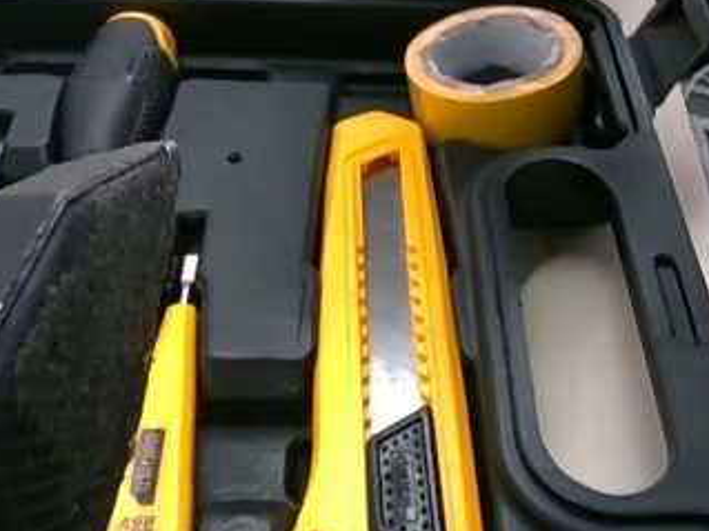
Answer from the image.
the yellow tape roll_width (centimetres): 4.4
